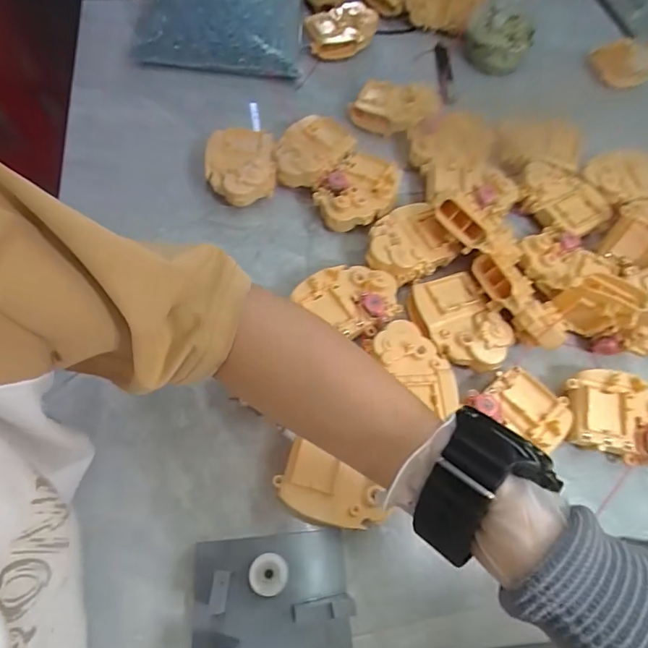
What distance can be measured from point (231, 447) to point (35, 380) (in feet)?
0.630

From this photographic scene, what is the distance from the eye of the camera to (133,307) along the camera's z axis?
19.5cm

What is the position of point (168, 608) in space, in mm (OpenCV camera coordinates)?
(-109, 199, 318)

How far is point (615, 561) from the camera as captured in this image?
150 millimetres

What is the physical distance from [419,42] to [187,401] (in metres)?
0.686

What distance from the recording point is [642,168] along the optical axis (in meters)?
0.541

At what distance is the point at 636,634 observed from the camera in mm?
136

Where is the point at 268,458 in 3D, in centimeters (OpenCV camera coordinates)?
(-4.5, 11.0, 37.0)

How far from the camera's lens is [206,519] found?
34.6 cm

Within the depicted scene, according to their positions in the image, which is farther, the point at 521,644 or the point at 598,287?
the point at 598,287

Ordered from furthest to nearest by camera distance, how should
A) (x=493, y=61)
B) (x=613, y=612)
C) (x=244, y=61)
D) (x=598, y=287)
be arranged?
(x=493, y=61) > (x=244, y=61) > (x=598, y=287) > (x=613, y=612)

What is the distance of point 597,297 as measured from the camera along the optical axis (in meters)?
0.400

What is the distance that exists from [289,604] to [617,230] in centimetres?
46.5

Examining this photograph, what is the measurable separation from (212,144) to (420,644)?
0.487 meters

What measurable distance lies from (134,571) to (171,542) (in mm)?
30

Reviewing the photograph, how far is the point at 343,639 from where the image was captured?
0.312m

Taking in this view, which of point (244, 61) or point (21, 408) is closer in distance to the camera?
point (21, 408)

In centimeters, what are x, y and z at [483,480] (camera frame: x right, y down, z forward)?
(5.6, 5.5, 15.8)

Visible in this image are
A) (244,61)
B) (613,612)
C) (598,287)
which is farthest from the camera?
(244,61)

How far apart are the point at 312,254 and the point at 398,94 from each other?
0.261 m

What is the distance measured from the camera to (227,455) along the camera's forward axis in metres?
0.370

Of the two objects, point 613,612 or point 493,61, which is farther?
point 493,61

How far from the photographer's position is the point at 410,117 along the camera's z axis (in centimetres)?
59.1
